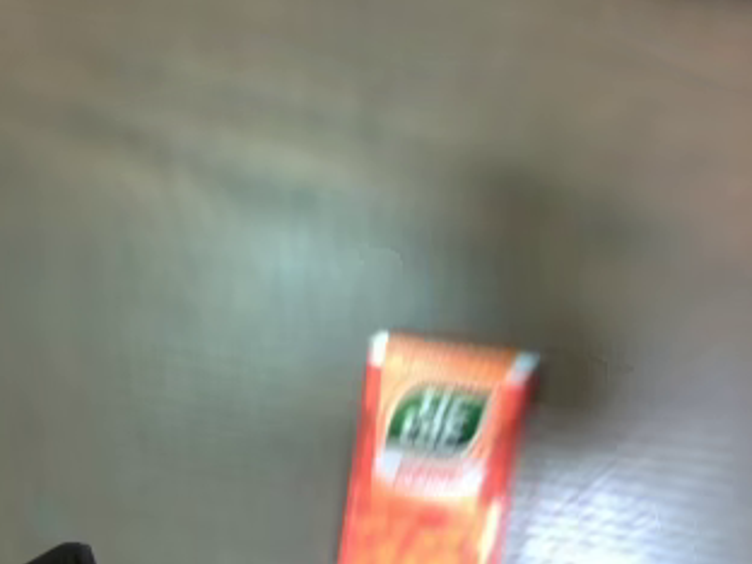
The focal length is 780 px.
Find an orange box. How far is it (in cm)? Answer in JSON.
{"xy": [435, 478], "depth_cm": 18.4}
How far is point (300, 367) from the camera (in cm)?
19.9
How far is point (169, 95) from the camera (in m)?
0.199
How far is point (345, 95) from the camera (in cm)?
19.6
